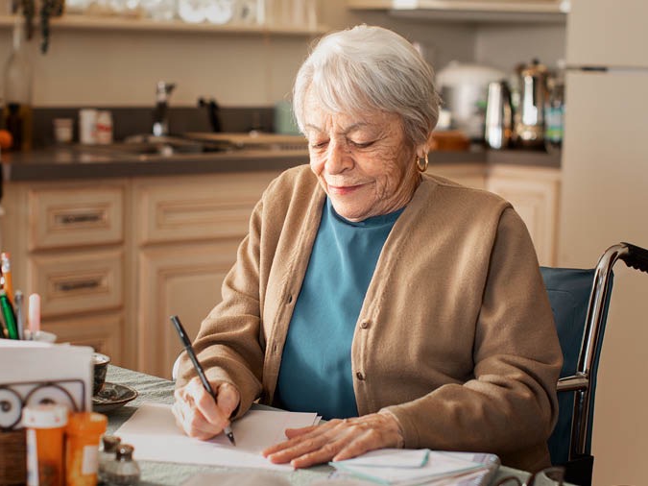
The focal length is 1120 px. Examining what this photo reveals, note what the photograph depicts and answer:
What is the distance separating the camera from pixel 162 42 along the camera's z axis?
3948 mm

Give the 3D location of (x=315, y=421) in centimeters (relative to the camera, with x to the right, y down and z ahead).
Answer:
(-1, 23, 143)

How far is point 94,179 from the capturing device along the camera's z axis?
3.05 m

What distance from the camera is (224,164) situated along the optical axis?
3270mm

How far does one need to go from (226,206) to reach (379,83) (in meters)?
1.76

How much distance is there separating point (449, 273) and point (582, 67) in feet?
5.54

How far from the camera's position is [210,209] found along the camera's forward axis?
329cm

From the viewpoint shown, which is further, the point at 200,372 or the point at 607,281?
the point at 607,281

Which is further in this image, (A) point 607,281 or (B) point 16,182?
(B) point 16,182

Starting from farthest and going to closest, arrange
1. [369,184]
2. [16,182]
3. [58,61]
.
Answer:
[58,61], [16,182], [369,184]

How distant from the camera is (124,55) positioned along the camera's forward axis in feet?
12.7

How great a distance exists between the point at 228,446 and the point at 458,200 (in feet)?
1.78

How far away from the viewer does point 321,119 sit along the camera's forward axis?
1635 mm

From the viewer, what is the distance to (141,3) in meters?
3.82

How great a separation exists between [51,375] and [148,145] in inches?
105

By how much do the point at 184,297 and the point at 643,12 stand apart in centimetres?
149

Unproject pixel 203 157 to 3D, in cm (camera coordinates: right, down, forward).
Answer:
(-35, -25, 323)

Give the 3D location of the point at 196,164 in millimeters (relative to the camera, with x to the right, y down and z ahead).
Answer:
(-367, -225, 3215)

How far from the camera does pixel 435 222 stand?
1.64 meters

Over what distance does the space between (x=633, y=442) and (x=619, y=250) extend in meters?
1.34

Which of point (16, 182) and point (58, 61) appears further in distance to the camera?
point (58, 61)

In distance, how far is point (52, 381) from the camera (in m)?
1.10

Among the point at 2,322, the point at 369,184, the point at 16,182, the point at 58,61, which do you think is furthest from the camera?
the point at 58,61
